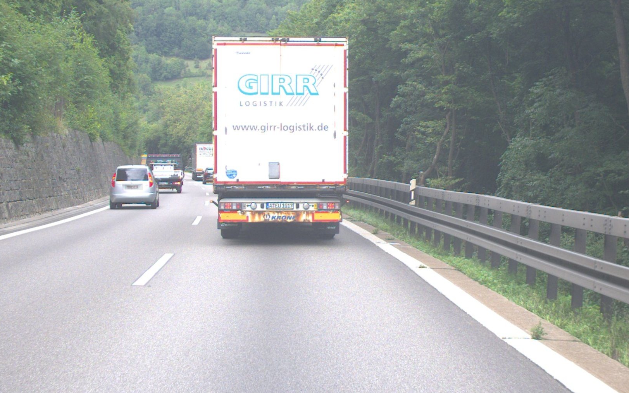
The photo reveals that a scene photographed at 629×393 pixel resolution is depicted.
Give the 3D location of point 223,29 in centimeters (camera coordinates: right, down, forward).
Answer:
(-165, -302, 2405)

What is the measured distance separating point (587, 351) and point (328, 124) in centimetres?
1297

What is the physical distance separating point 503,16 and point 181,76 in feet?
56.0

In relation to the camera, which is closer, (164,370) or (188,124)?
(164,370)

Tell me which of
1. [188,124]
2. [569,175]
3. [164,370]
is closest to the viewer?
[164,370]

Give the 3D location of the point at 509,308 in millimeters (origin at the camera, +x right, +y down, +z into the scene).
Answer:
(2229, 1277, 15186)

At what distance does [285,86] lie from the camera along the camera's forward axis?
24.2 m

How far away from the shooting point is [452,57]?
158ft

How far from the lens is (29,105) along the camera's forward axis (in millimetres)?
40056

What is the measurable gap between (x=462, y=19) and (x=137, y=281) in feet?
104

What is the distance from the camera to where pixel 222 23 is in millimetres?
24100

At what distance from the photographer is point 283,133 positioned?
2426 centimetres

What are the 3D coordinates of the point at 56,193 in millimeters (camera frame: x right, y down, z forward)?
(-8243, -85, 42332)

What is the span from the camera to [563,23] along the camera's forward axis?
125 feet

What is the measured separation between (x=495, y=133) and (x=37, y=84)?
18754 millimetres

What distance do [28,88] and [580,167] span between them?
16.2 meters

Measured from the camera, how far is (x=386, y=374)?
395 inches

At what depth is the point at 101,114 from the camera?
6383 cm

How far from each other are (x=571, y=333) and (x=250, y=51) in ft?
40.5

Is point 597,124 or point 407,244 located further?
point 597,124

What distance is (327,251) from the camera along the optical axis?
2395 cm

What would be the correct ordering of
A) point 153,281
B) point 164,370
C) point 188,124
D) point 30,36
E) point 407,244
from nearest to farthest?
point 164,370 < point 153,281 < point 188,124 < point 407,244 < point 30,36

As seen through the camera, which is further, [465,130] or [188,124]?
[465,130]
